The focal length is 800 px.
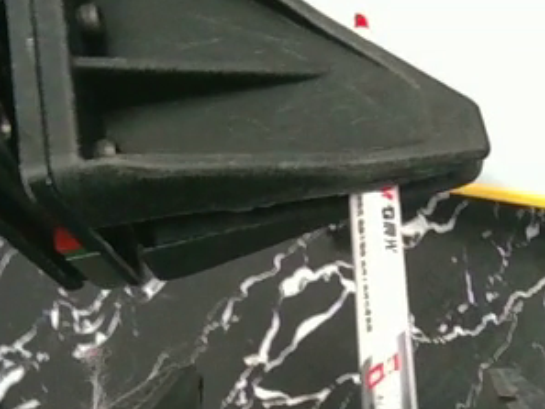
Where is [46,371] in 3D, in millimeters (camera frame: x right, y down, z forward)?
(-131, 99, 479)

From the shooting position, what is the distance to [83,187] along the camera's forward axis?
0.144 m

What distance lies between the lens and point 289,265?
0.451 metres

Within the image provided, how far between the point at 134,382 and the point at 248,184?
325 millimetres

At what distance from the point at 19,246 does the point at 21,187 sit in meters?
0.017

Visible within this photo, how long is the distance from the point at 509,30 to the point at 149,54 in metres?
0.235

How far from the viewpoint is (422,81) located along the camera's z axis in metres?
0.163

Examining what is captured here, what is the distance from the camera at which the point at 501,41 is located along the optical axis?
1.178ft

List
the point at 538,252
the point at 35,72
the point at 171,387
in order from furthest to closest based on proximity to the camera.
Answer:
1. the point at 538,252
2. the point at 35,72
3. the point at 171,387

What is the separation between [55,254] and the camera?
172 mm

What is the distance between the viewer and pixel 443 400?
377 millimetres

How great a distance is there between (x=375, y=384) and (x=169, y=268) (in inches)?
2.48

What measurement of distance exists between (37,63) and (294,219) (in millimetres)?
58

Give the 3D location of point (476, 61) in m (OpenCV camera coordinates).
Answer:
(0.095, -0.066, 0.369)

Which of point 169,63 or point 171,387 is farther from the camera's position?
point 169,63

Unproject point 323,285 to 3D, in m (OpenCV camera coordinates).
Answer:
(0.029, 0.045, 0.435)

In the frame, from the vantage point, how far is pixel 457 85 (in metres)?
0.378

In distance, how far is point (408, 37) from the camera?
0.385m

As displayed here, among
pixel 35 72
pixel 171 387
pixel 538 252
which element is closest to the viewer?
pixel 171 387

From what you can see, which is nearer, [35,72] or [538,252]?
[35,72]

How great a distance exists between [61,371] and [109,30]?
344 mm

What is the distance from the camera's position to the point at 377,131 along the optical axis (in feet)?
0.520

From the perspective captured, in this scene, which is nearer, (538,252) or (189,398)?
(189,398)
